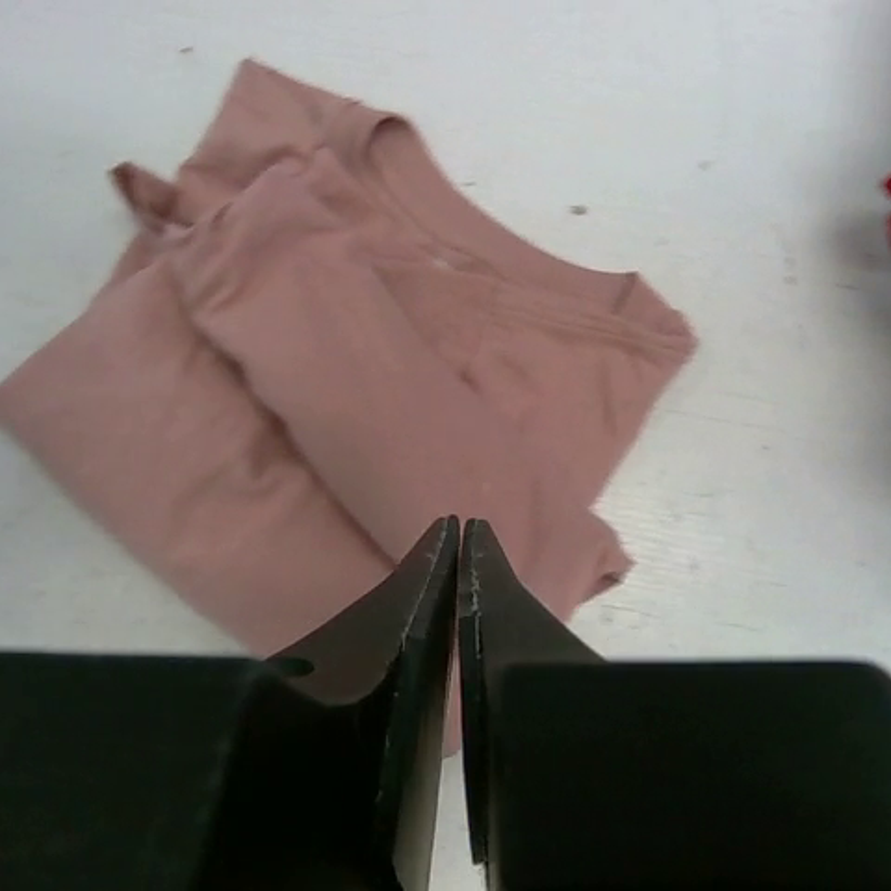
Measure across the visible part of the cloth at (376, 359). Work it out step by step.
Physical size: about 22.1 cm
Endpoints: (206, 615), (476, 211)
Apparent size = sqrt((476 - 206)^2 + (615 - 211)^2) = 486 px
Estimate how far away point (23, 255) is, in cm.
32.7
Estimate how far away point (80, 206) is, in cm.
33.4
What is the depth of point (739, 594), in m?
0.333
